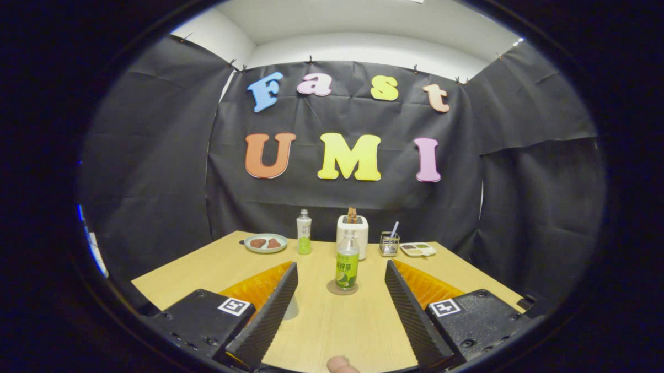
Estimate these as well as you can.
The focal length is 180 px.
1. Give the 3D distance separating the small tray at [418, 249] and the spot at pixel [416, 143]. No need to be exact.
~682 millimeters
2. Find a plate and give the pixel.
[265, 243]
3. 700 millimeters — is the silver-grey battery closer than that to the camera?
I don't see the silver-grey battery anywhere in the frame.
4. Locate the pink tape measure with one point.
There isn't a pink tape measure in this view.
